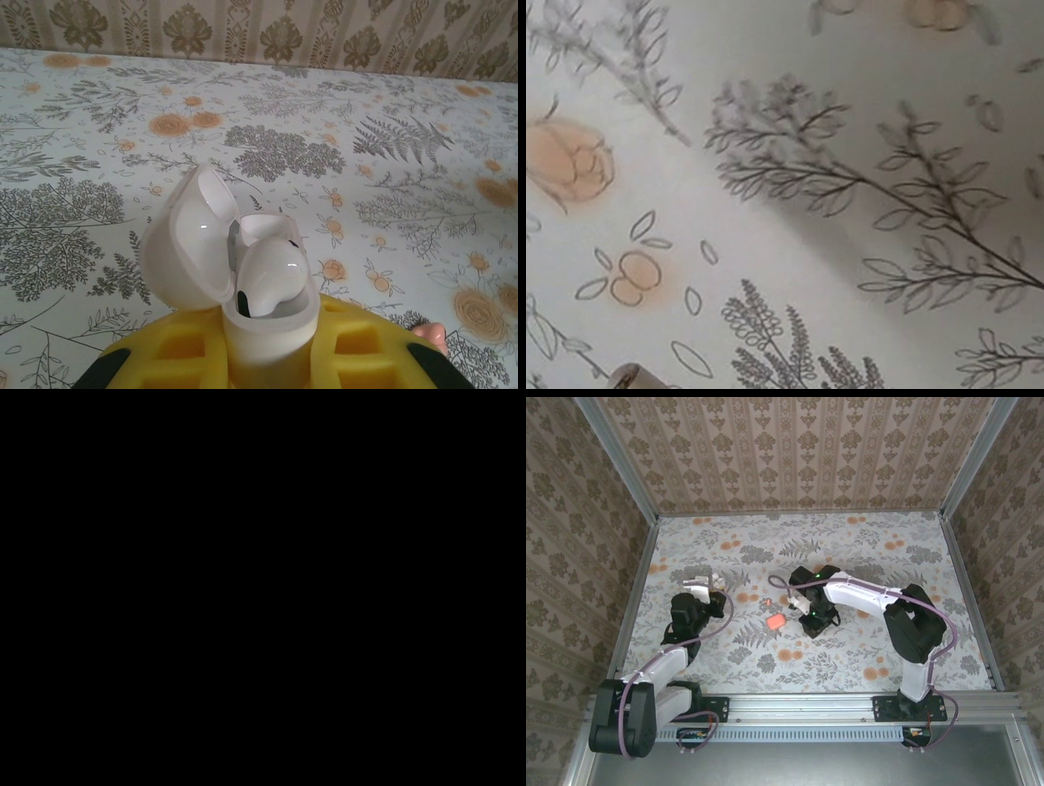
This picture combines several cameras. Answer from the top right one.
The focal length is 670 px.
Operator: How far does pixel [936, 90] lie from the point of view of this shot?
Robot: 11 cm
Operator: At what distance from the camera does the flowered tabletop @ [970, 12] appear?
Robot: 10 cm
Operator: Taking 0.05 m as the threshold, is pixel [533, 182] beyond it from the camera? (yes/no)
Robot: Yes
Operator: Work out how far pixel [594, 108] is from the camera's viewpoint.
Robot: 12 cm
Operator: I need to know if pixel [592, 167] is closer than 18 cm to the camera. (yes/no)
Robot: Yes
